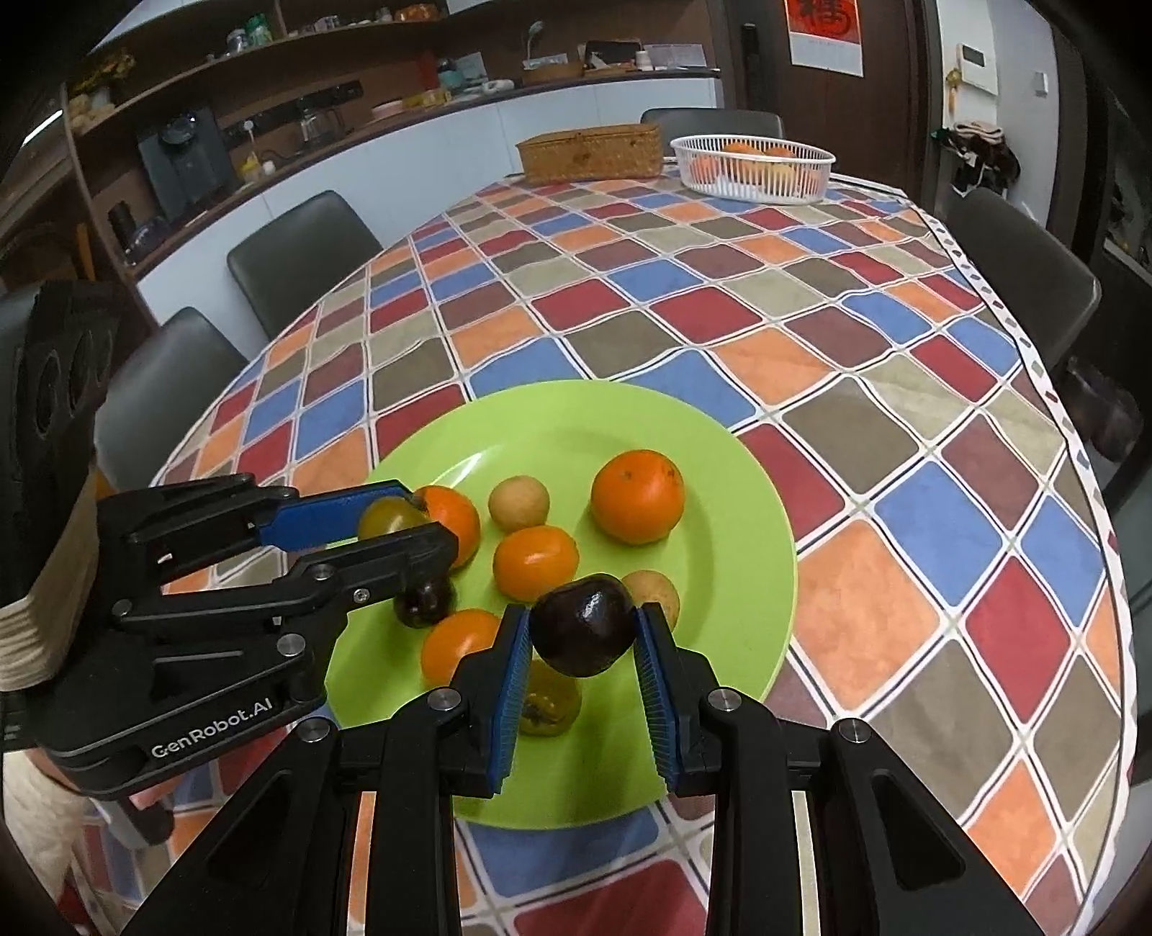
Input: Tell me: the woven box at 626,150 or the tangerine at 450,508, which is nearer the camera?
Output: The tangerine
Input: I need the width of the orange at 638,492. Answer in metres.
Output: 0.039 metres
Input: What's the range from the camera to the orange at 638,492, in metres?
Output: 0.174 metres
